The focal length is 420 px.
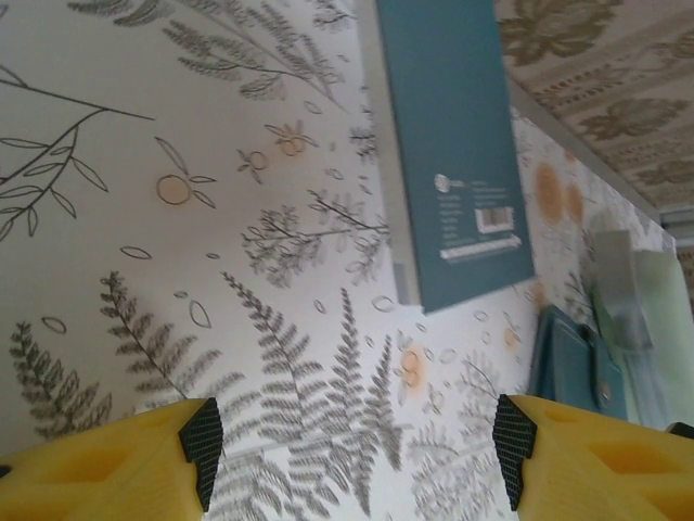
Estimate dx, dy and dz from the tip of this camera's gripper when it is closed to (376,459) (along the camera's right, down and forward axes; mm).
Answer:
(7, 36, 56)

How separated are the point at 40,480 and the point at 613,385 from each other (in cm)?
29.6

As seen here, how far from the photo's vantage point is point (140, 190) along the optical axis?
0.343 ft

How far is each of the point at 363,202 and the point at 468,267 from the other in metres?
0.053

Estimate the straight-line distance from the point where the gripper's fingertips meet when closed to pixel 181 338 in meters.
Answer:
0.050

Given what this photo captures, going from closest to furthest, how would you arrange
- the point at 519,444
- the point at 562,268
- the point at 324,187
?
the point at 519,444 < the point at 324,187 < the point at 562,268

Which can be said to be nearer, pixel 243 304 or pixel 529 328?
pixel 243 304

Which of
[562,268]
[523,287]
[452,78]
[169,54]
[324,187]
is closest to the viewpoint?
[169,54]

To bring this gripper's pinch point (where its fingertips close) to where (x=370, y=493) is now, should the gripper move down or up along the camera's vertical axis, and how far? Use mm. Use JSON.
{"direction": "down", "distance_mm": 46}

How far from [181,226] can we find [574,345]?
0.717ft

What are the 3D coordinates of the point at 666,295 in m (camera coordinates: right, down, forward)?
(0.202, 0.022, 0.268)

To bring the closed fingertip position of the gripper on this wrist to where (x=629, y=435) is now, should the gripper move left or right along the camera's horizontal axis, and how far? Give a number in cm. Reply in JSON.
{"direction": "right", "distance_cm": 4.5}

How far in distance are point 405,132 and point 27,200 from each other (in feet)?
0.376

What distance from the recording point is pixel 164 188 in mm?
108

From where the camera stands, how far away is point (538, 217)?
9.94 inches

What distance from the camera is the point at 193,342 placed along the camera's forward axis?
4.34 inches

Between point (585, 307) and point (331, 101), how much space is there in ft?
0.776

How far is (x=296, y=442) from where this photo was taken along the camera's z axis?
0.420 feet

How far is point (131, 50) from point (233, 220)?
0.162 feet

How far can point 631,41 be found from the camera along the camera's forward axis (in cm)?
24.7

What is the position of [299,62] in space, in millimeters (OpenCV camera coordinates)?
(-17, -67, 142)

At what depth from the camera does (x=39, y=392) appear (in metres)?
0.088

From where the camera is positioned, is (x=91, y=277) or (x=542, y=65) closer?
(x=91, y=277)

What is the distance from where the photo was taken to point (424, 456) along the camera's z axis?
166mm

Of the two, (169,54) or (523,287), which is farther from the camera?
(523,287)

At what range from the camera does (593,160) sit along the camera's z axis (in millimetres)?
374

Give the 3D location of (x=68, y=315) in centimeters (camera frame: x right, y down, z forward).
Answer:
(-6.2, 1.2, 9.2)
